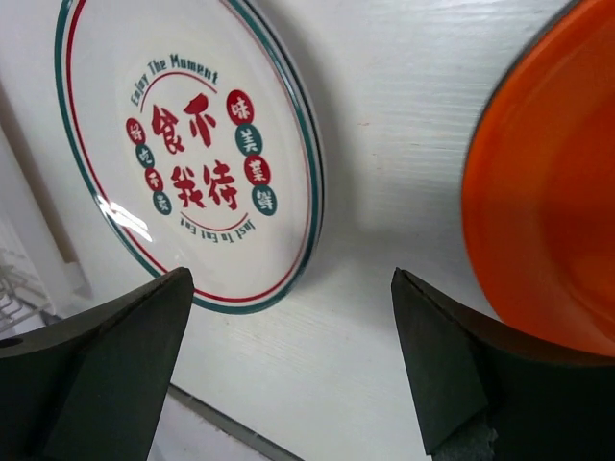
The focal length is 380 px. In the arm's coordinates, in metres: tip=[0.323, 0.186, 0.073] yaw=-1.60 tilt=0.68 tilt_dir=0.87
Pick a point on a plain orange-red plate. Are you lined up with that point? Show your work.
Plain orange-red plate: pixel (539, 180)
Where the gripper would land if lowered straight down: (358, 223)
Gap right in the image: about 0.073 m
Gap up in the image: about 0.041 m
Image right, in the arm's axes = (cos(yaw), sin(yaw)) = (cos(-1.60), sin(-1.60)) = (-0.029, -1.000)
Image up, in the arm's axes = (-sin(yaw), cos(yaw)) = (1.000, -0.029)
Move = gap right * image right + gap up * image up = 0.073 * (-0.029, -1.000) + 0.041 * (1.000, -0.029) = (0.039, -0.074) m
Target = tip + move = (0.323, 0.186) + (0.039, -0.074) = (0.362, 0.112) m
Length of the move = sqrt(0.039^2 + (-0.074)^2) = 0.084 m
Lined up (within 0.02 m)? 0.084 >= 0.02, so no
